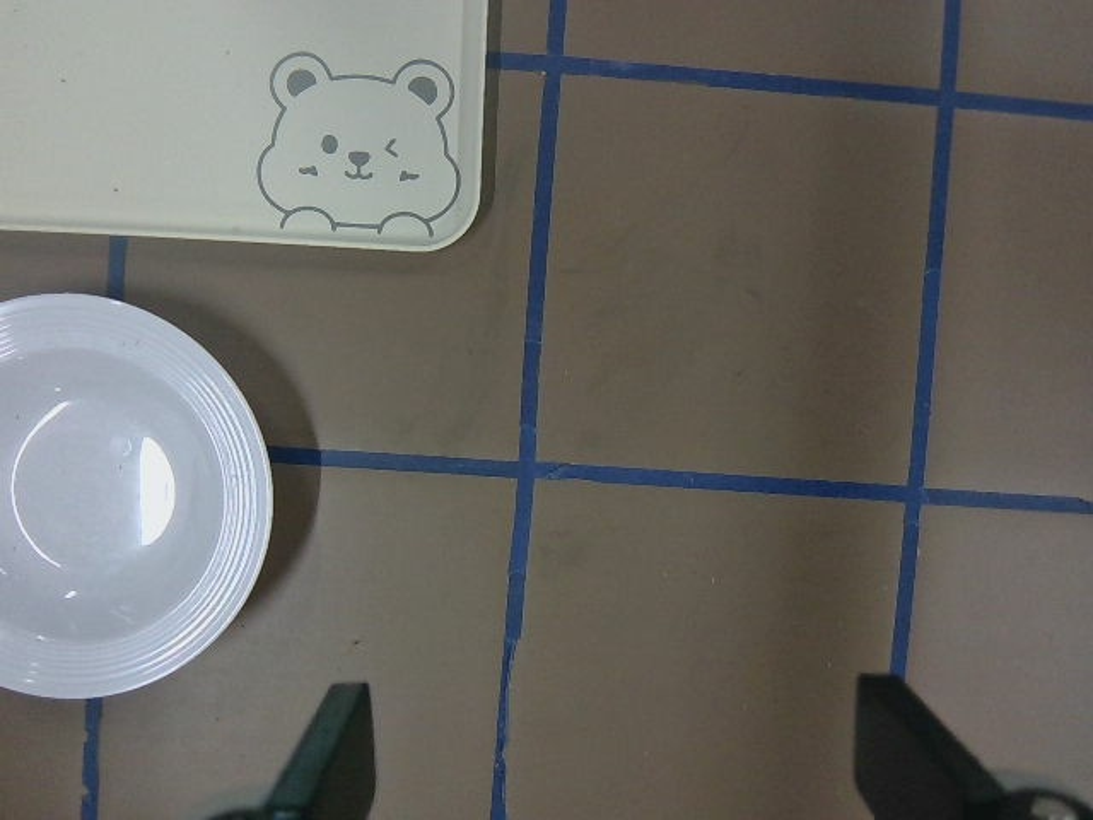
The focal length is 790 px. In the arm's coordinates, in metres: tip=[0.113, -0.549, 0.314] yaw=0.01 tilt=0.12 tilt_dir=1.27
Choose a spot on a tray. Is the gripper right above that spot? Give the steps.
Tray: pixel (301, 123)
Where the gripper would land: (554, 515)
Gap right in the picture ≈ -0.145 m
Gap up in the picture ≈ 0.233 m
Picture right, in the arm's axes = (cos(yaw), sin(yaw)) = (cos(0.01), sin(0.01)) = (1.000, 0.010)
Picture up, in the arm's axes = (-sin(yaw), cos(yaw)) = (-0.010, 1.000)
Move = gap right * picture right + gap up * picture up = -0.145 * (1.000, 0.010) + 0.233 * (-0.010, 1.000) = (-0.147, 0.232) m
New position = tip + move = (0.113, -0.549) + (-0.147, 0.232) = (-0.034, -0.317) m
Distance to move = sqrt((-0.147)^2 + 0.232^2) = 0.275 m
Lined up (within 0.02 m)? 0.275 >= 0.02, so no
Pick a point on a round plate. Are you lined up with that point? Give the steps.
Round plate: pixel (139, 491)
Where the gripper would land: (554, 515)
Gap right in the picture ≈ -0.243 m
Gap up in the picture ≈ 0.020 m
Picture right, in the arm's axes = (cos(yaw), sin(yaw)) = (cos(0.01), sin(0.01)) = (1.000, 0.010)
Picture up, in the arm's axes = (-sin(yaw), cos(yaw)) = (-0.010, 1.000)
Move = gap right * picture right + gap up * picture up = -0.243 * (1.000, 0.010) + 0.020 * (-0.010, 1.000) = (-0.243, 0.018) m
New position = tip + move = (0.113, -0.549) + (-0.243, 0.018) = (-0.130, -0.531) m
Distance to move = sqrt((-0.243)^2 + 0.018^2) = 0.244 m
Lined up (within 0.02 m)? 0.244 >= 0.02, so no
